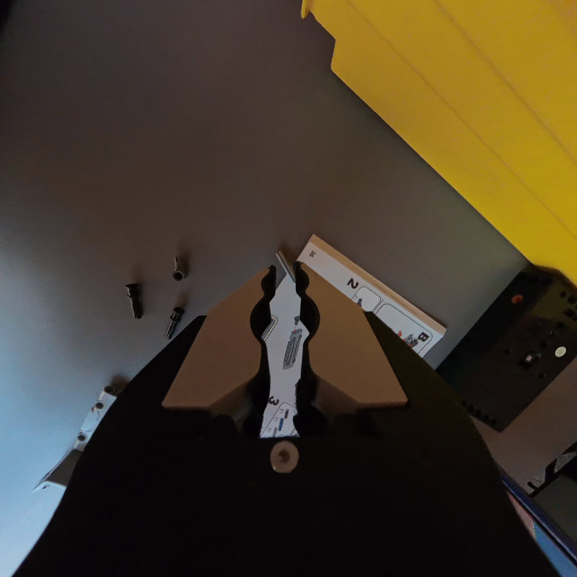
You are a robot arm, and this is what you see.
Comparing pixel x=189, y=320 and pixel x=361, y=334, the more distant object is pixel x=189, y=320.
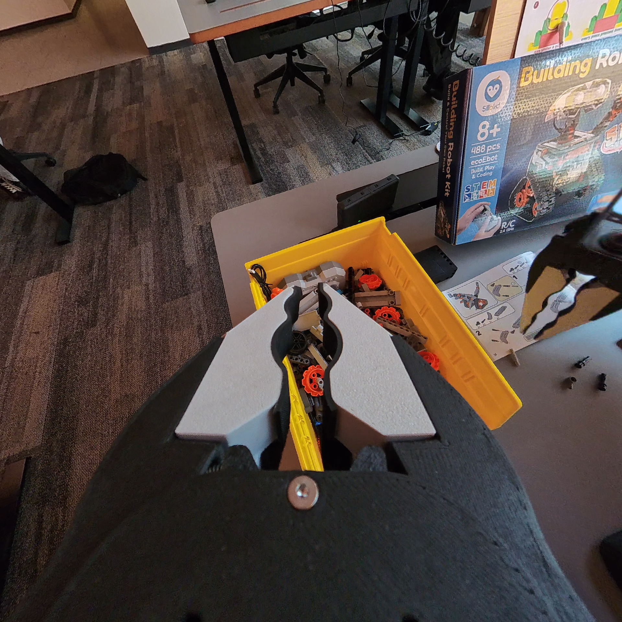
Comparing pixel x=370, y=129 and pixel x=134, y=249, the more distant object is pixel x=370, y=129.
